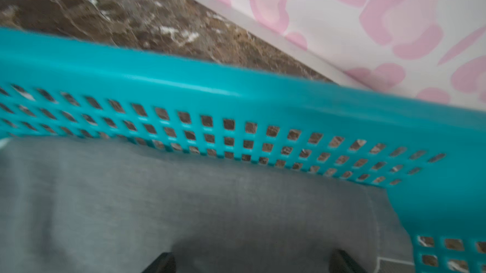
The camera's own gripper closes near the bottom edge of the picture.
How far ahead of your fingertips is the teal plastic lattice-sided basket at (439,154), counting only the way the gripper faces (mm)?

22

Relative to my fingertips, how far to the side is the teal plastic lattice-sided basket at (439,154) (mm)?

right by 94

